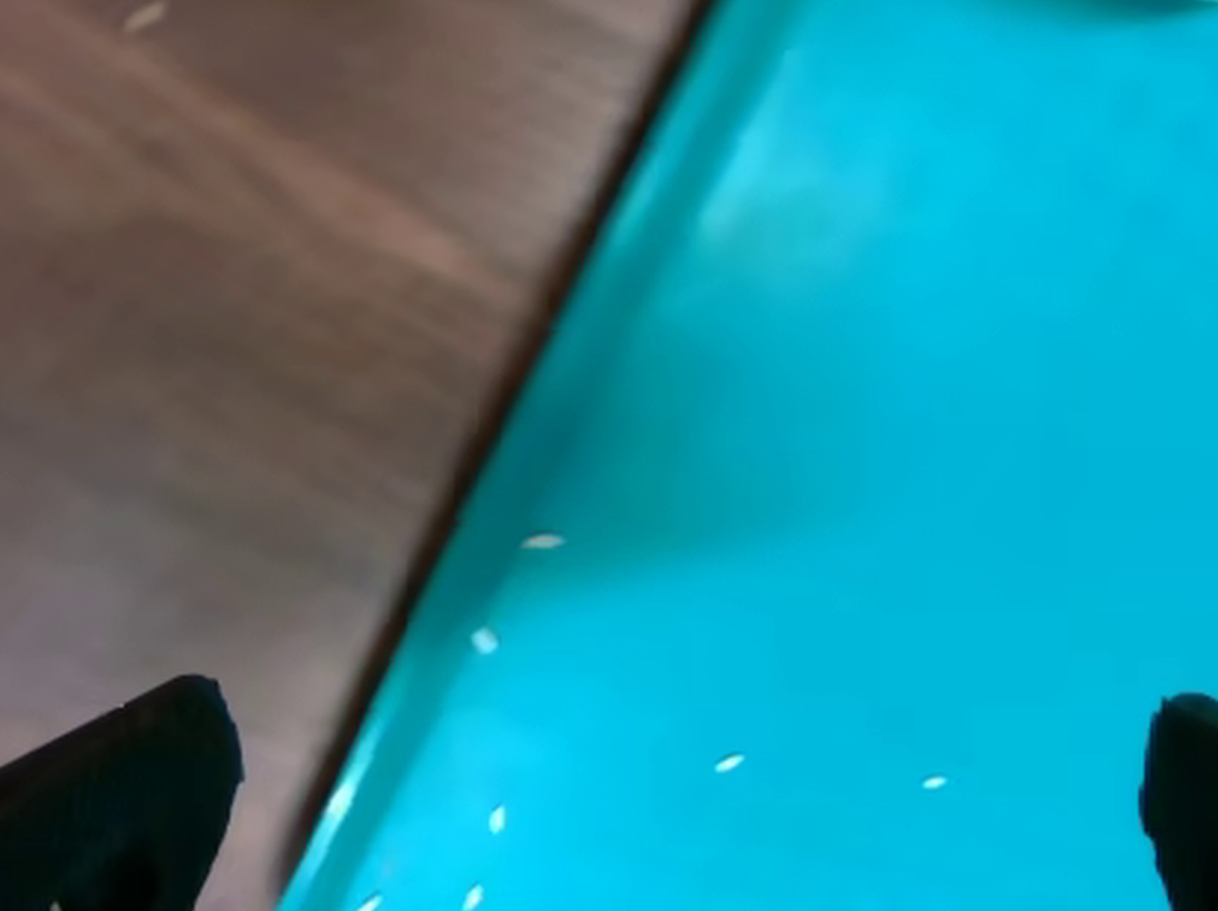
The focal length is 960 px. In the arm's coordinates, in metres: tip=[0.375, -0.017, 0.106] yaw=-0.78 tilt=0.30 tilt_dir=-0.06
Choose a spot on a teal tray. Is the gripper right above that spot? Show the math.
Teal tray: pixel (1080, 402)
Going straight down, the gripper lands at: (568, 424)
Gap right in the picture ≈ 0.118 m
Gap up in the picture ≈ -0.001 m
Picture right, in the arm's axes = (cos(yaw), sin(yaw)) = (cos(-0.78), sin(-0.78)) = (0.711, -0.703)
Picture up, in the arm's axes = (-sin(yaw), cos(yaw)) = (0.703, 0.711)
Move = gap right × picture right + gap up × picture up = 0.118 × (0.711, -0.703) + (-0.001) × (0.703, 0.711) = (0.083, -0.084) m
Goal = tip + move = (0.375, -0.017) + (0.083, -0.084) = (0.458, -0.101) m
Distance to move = √(0.083² + (-0.084)²) = 0.118 m
Lined up (within 0.02 m)? 0.118 ≥ 0.02, so no
